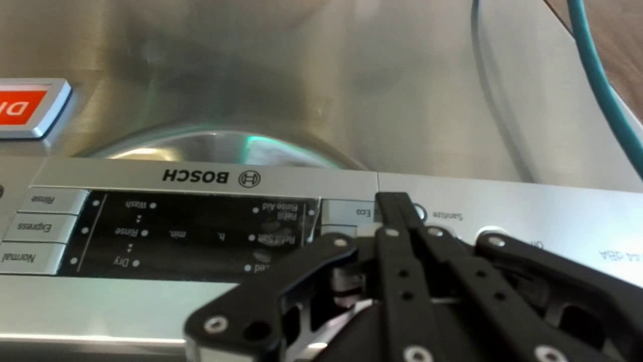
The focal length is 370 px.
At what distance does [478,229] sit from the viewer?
0.627 ft

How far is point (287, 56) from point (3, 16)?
0.252m

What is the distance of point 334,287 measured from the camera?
0.400ft

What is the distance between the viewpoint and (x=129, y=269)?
17.1 cm

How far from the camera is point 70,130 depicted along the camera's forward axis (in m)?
0.239

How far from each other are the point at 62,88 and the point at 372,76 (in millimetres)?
222

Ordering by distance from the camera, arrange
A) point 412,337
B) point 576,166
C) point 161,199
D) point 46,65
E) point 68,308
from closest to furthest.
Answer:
point 412,337, point 68,308, point 161,199, point 576,166, point 46,65

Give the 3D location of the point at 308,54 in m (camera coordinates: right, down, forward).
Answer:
(-0.013, -0.108, 0.311)

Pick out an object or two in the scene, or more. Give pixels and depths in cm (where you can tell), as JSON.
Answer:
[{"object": "teal cable", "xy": [602, 95]}, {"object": "Eco button", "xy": [347, 210], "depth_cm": 19.2}]

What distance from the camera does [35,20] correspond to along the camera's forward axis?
1.056 ft

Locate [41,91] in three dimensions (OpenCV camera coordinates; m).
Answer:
(-0.188, -0.060, 0.246)

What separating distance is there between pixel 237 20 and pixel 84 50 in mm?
129

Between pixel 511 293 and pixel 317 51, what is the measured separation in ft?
0.886

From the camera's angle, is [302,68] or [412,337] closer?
[412,337]

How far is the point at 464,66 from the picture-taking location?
12.29 inches

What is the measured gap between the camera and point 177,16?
13.39 inches

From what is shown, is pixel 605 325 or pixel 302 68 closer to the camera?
pixel 605 325

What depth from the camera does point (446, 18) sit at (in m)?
0.365
